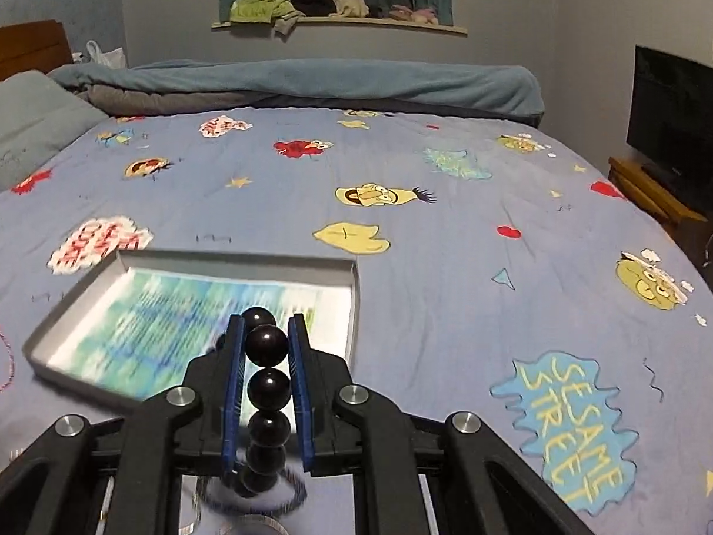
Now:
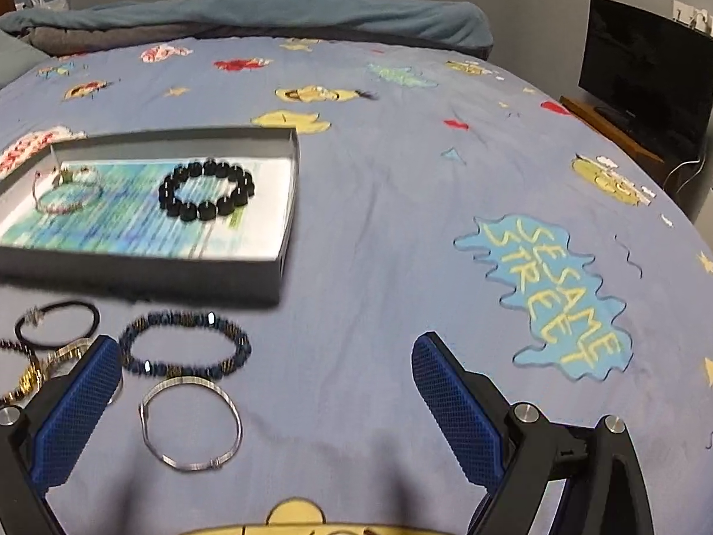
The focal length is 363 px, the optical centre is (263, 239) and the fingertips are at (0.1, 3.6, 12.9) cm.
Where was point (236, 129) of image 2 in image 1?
[299, 259]
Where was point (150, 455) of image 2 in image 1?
out of view
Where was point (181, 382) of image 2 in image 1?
[249, 521]
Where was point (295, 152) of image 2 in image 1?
[355, 285]
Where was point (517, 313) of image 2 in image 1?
[533, 459]
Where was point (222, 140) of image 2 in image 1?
[286, 266]
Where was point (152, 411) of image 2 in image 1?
out of view
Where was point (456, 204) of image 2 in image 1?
[500, 340]
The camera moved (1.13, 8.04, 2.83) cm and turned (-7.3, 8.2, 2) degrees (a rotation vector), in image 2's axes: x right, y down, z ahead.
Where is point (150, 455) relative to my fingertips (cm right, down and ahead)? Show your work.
Match in image 1: out of view, so can't triangulate
Depth ~ 13.7 cm
Right of the camera ~ -5.1 cm
Down from the camera ~ 9.8 cm
Offset = (right, down, depth) - fingertips = (-5.1, 9.8, 13.7) - (0.1, 3.6, 12.9) = (-5.2, 6.2, 0.8) cm
Would the fingertips close on that exact spot? no
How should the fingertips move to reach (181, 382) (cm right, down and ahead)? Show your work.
Match in image 1: (249, 521)
Lens distortion: too large to triangulate
Depth ~ 16.8 cm
Right of the camera ~ -4.1 cm
Down from the camera ~ 7.1 cm
Offset = (right, down, depth) - fingertips = (-4.1, 7.1, 16.8) - (0.1, 3.6, 12.9) = (-4.2, 3.5, 3.9) cm
Would the fingertips close on that exact spot? no
